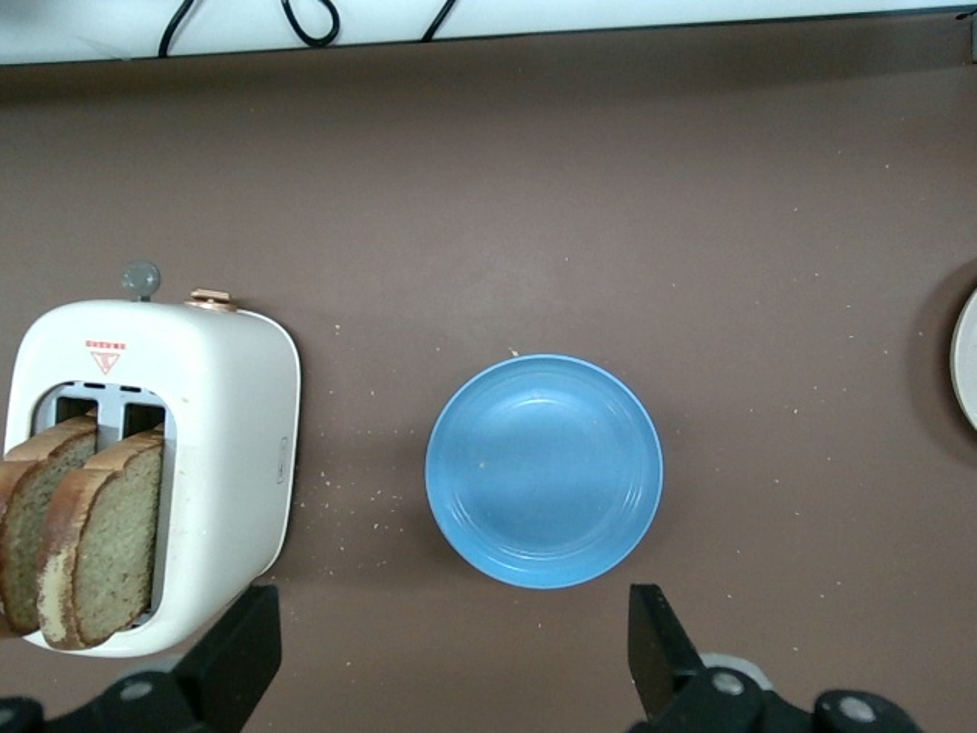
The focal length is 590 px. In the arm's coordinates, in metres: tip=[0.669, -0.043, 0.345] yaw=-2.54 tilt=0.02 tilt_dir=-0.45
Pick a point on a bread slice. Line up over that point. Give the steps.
Bread slice: at (96, 556)
Spot straight below the gripper: (487, 418)
Offset right in the picture ~ -0.201 m
Offset up in the picture ~ -0.039 m
Picture right, in the arm's axes = (cos(yaw), sin(yaw)) = (cos(-2.54), sin(-2.54)) = (-0.824, -0.566)
Picture up, in the arm's axes = (-sin(yaw), cos(yaw)) = (0.566, -0.824)
Move = offset right * picture right + offset up * picture up = -0.201 * (-0.824, -0.566) + (-0.039) * (0.566, -0.824) = (0.144, 0.146) m
New position = tip + move = (0.669, -0.043) + (0.144, 0.146) = (0.813, 0.103) m
Distance to move = sqrt(0.144**2 + 0.146**2) = 0.205 m
Lined up already (within 0.02 m)? 0.205 >= 0.02, so no
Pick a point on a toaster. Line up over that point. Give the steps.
Toaster: at (202, 367)
Spot straight below the gripper: (487, 418)
Offset right in the picture ~ -0.167 m
Offset up in the picture ~ 0.057 m
Picture right, in the arm's axes = (cos(yaw), sin(yaw)) = (cos(-2.54), sin(-2.54)) = (-0.824, -0.566)
Picture up, in the arm's axes = (-sin(yaw), cos(yaw)) = (0.566, -0.824)
Move = offset right * picture right + offset up * picture up = -0.167 * (-0.824, -0.566) + 0.057 * (0.566, -0.824) = (0.170, 0.048) m
New position = tip + move = (0.669, -0.043) + (0.170, 0.048) = (0.839, 0.005) m
Distance to move = sqrt(0.170**2 + 0.048**2) = 0.177 m
Lined up already (within 0.02 m)? 0.177 >= 0.02, so no
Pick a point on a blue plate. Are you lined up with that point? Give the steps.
Blue plate: at (544, 451)
Spot straight below the gripper: (487, 418)
Offset right in the picture ~ 0.049 m
Offset up in the picture ~ -0.030 m
Picture right, in the arm's axes = (cos(yaw), sin(yaw)) = (cos(-2.54), sin(-2.54)) = (-0.824, -0.566)
Picture up, in the arm's axes = (-sin(yaw), cos(yaw)) = (0.566, -0.824)
Move = offset right * picture right + offset up * picture up = 0.049 * (-0.824, -0.566) + (-0.030) * (0.566, -0.824) = (-0.057, -0.003) m
New position = tip + move = (0.669, -0.043) + (-0.057, -0.003) = (0.612, -0.046) m
Distance to move = sqrt((-0.057)**2 + (-0.003)**2) = 0.057 m
Lined up (within 0.02 m)? 0.057 >= 0.02, so no
